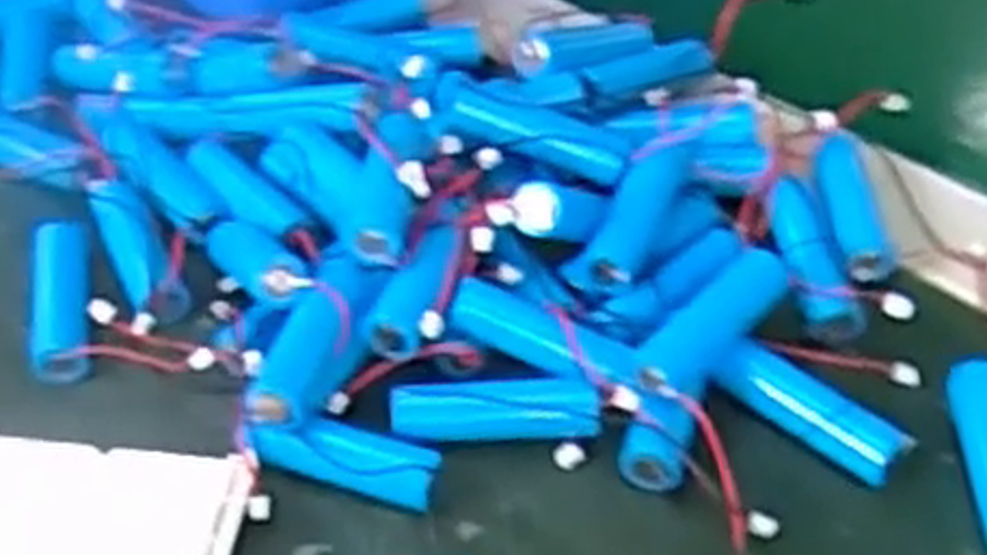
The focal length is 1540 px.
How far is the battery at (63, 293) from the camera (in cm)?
41.5
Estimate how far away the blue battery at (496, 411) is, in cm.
37.4
